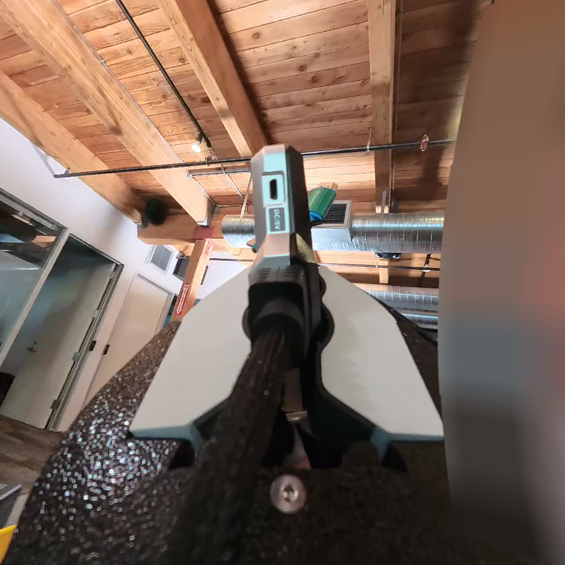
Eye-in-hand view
(1) Under 0.04 m from the camera, the slim silver adapter box at (276, 204)? Yes or no?
Solution: no
(2) Say the depth of the wooden beam ceiling at (276, 33). [metres]
Solution: roughly 2.22 m
(3) Which of these is closer to the viewer: the point at (326, 456) or the point at (184, 229)?
Solution: the point at (326, 456)
(4) How far from the camera would you say the point at (18, 336) is, in metres?
Solution: roughly 4.34 m
(5) the camera and the point at (150, 456) less than 0.1 m apart? Yes or no?
Solution: yes
(6) From this vantage point, how far off is the point at (229, 206), in metres?
Solution: roughly 4.43 m
(7) Is the point at (175, 53) nearer to the point the photo was taken from than the point at (139, 138)? Yes or no?
Solution: yes
